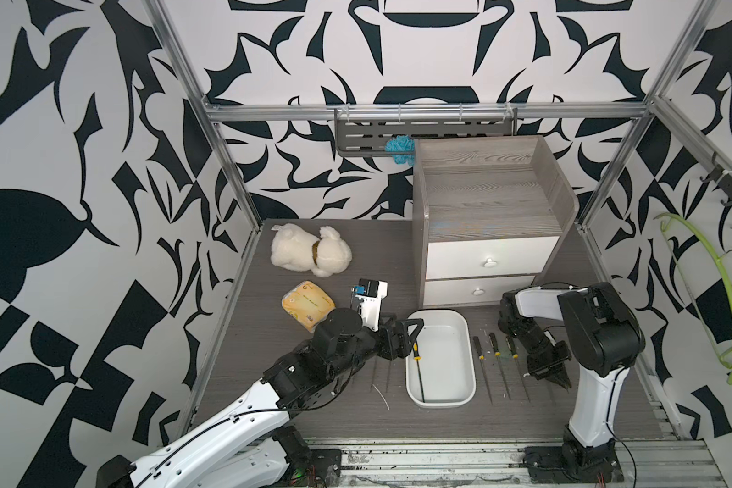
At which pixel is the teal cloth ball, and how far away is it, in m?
(402, 148), 0.921 m
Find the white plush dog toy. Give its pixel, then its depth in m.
(293, 248), 0.999 m
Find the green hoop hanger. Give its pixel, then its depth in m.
(668, 217), 0.855 m
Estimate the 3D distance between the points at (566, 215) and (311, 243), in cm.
69.0
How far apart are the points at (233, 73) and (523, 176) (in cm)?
77.9
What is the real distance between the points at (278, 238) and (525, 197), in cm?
68.7
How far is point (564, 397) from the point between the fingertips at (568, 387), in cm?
4.0
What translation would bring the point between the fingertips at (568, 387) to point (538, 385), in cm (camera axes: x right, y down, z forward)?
-5.7, 1.1, 3.8
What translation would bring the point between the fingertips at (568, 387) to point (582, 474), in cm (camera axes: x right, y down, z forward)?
-3.9, 11.9, -14.4
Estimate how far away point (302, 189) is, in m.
1.173
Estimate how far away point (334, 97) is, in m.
0.928
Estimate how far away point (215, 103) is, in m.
0.925
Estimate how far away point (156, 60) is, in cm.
78.3
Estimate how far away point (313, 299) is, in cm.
97.8
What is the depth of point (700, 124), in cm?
80.1
